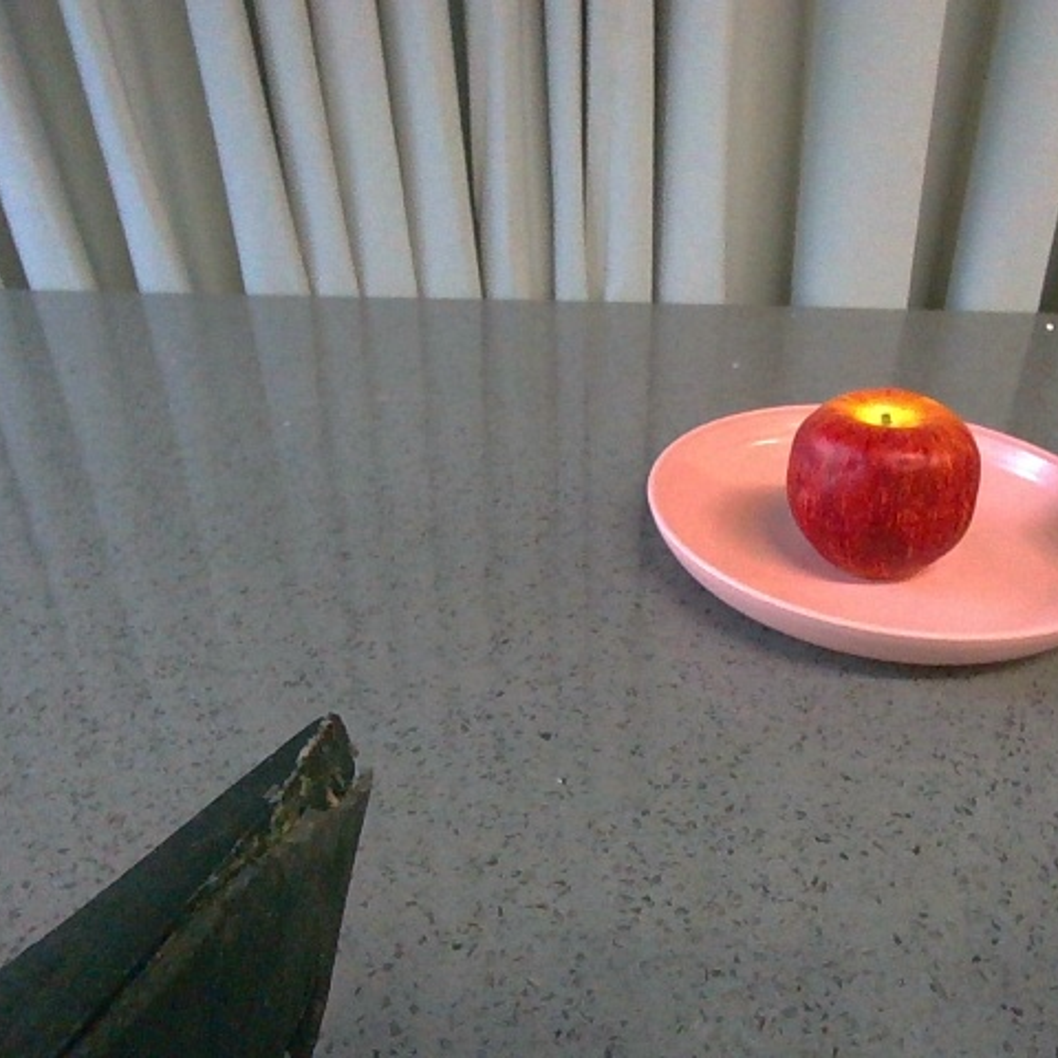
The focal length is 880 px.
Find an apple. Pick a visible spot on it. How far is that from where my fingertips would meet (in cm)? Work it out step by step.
Where the fingertips would meet: pixel (704, 727), depth: about 10.2 cm
Apple: pixel (882, 483), depth: about 30.8 cm
Ahead = object depth - fingertip depth = 30.8 - 10.2 = 20.6 cm
Right of the fingertips: about 8.1 cm
Down from the fingertips: about -4.2 cm
Total distance = sqrt(ahead^2 + right^2 + down^2) = sqrt(20.6^2 + 8.1^2 + (-4.2)^2) = 22.5 cm
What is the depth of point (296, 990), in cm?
8.7
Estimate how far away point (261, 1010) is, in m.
0.08
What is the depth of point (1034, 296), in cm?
71.1
